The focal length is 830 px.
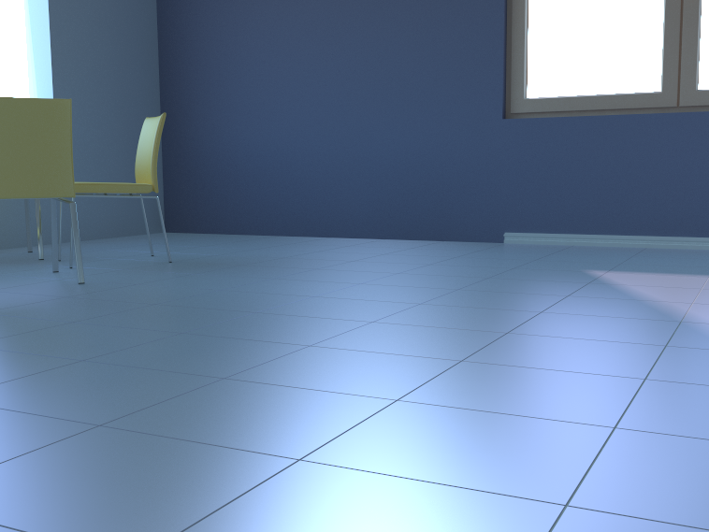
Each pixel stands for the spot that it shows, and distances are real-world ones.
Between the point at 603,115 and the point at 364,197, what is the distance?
1.52 m

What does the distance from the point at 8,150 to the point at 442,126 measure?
2.64m

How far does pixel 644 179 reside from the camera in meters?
4.44

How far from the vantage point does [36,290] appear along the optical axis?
3027mm

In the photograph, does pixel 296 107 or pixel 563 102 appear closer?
pixel 563 102

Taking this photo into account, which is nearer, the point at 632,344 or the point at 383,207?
the point at 632,344

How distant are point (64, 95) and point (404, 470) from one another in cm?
451

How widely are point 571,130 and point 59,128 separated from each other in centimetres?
275

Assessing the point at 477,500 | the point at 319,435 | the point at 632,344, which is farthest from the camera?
the point at 632,344

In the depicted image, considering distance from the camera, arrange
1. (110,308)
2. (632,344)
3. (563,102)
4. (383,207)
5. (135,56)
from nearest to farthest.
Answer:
1. (632,344)
2. (110,308)
3. (563,102)
4. (383,207)
5. (135,56)

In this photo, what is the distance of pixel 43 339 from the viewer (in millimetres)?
2116

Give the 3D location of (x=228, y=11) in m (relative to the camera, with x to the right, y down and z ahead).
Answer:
(-0.83, -1.69, 5.52)

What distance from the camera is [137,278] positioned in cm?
336

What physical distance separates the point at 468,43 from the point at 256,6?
4.88ft

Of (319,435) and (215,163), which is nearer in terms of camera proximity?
(319,435)

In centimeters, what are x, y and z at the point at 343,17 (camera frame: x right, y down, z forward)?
(-7, -154, 514)

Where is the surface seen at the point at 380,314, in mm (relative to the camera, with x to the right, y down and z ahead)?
(76, 144, 2448)

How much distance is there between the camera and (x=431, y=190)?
197 inches

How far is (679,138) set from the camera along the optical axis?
4347 millimetres

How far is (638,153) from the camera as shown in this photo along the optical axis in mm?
4447

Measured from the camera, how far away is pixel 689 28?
4311mm

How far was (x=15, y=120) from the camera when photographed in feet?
9.86

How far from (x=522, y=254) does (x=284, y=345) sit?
93.6 inches
